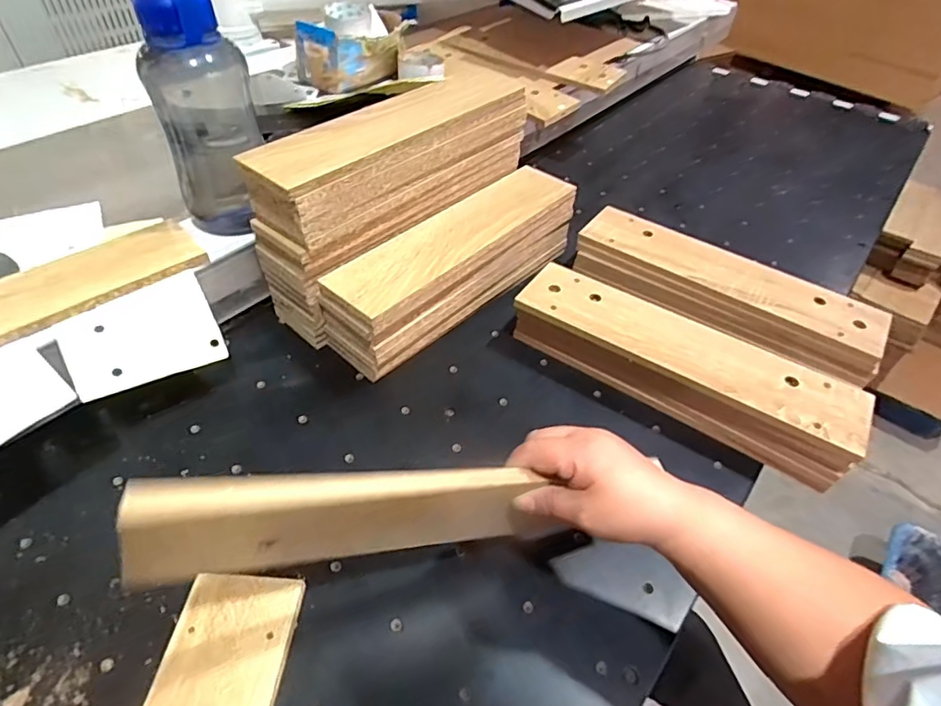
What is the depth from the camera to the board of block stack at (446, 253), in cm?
66.9
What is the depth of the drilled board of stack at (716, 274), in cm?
68.7
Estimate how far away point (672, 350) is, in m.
0.562
